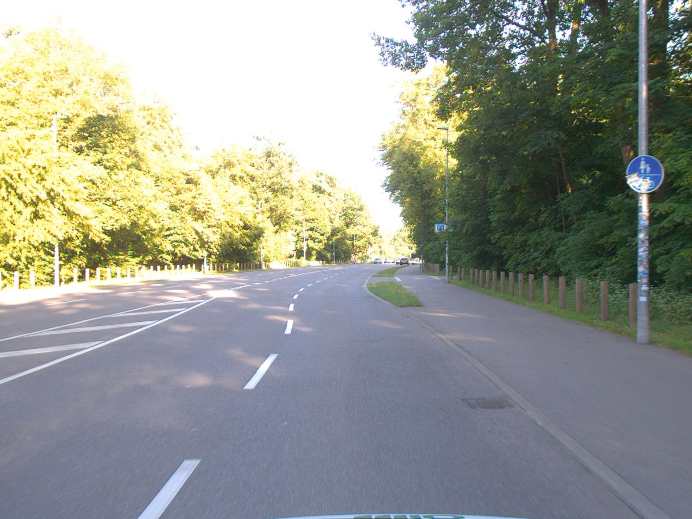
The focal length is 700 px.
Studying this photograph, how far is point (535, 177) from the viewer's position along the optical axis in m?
26.9

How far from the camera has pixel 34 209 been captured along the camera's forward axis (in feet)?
115

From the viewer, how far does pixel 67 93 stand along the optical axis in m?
40.4

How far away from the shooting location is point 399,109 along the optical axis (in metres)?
68.1

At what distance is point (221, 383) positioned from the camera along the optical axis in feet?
28.1

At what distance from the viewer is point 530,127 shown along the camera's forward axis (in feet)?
90.7

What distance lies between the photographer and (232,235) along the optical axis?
75.5 meters

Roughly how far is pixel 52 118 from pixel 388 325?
3112 cm

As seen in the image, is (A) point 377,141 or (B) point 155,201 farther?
(A) point 377,141

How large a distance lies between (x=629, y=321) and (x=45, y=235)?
28.7 m

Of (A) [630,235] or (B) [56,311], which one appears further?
(B) [56,311]

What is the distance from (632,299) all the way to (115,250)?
38.9m

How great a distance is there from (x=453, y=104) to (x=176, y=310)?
55.6ft

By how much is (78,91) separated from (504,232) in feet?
80.5

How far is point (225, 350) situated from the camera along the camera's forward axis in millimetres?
11414

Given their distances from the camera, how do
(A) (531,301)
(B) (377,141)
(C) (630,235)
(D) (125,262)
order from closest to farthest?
(C) (630,235) < (A) (531,301) < (D) (125,262) < (B) (377,141)

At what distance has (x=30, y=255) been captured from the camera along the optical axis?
35.5 meters

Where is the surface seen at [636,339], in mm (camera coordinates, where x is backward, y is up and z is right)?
(-11754, -1305, 4966)

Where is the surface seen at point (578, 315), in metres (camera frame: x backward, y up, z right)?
(-15.93, -1.24, 5.37)

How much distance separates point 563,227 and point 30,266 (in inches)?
1032

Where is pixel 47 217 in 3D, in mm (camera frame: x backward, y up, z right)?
(-36399, 2035, -15272)

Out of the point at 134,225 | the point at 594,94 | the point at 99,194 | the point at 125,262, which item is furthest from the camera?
the point at 125,262

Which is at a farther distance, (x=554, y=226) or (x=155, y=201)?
(x=155, y=201)
